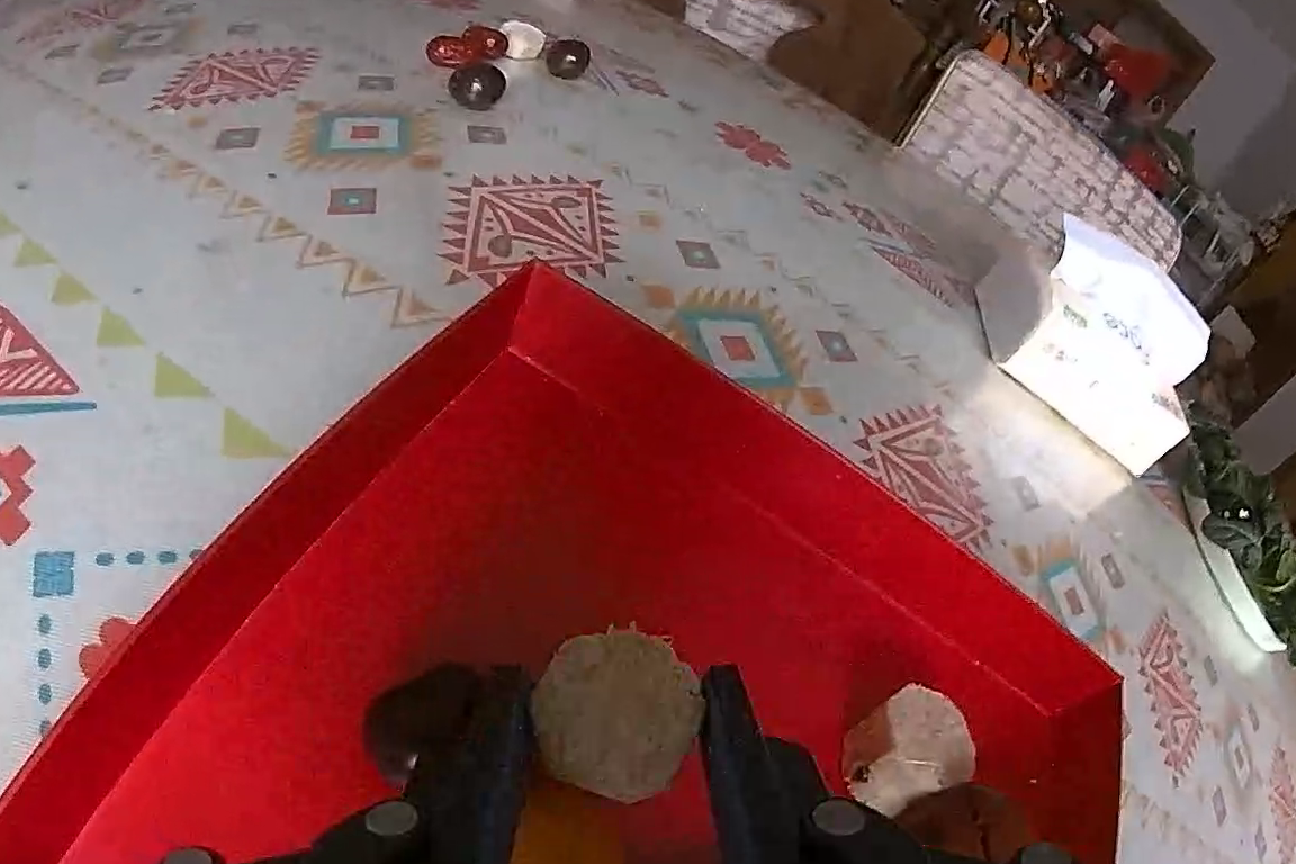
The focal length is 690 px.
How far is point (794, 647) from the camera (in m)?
0.177
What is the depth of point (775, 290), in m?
0.279
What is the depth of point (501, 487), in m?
0.172
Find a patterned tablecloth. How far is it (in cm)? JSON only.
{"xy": [57, 221], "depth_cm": 16.6}
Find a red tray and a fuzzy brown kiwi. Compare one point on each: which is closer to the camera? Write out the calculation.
Red tray: at (440, 446), depth ≈ 17.1 cm
Fuzzy brown kiwi: at (617, 712), depth ≈ 11.1 cm
Compare the depths: 11.1 < 17.1
Closer: fuzzy brown kiwi
